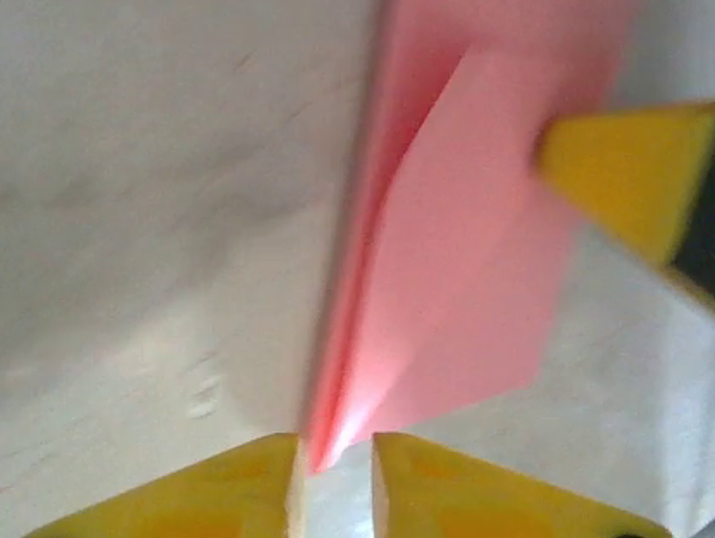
Range to the spot at pixel x=438, y=121? Roughly is fine.
15 cm.
Let me know the depth of the spot at pixel x=386, y=102. Roughly is fine.
13 cm.
Camera-to-spot at pixel x=321, y=202 range? Roughly is fine.
13 cm.
Who's farther from the camera here, the spot at pixel x=104, y=394 or the spot at pixel x=319, y=412?
The spot at pixel x=319, y=412.
